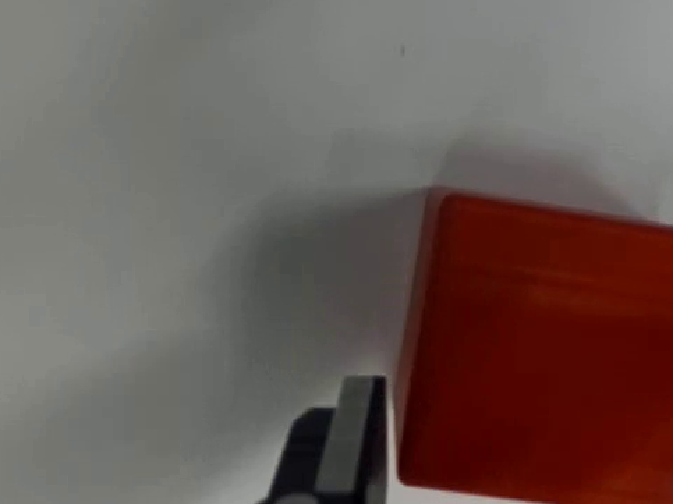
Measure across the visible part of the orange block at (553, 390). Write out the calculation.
Physical size ≈ 5.2 cm
Opposite edges: (536, 500), (583, 213)
Apparent size = √((583 - 536)² + (500 - 213)²) = 291 px
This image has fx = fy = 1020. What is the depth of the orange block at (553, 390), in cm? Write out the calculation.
Depth = focal length × physical size / apparent size = 1020 × 5.2 / 291 = 18.2 cm
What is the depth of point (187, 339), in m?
0.213
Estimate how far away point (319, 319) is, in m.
0.215
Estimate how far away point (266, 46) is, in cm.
20.5
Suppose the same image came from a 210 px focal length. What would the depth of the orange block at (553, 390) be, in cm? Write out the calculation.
Depth = focal length × physical size / apparent size = 210 × 5.2 / 291 = 3.8 cm
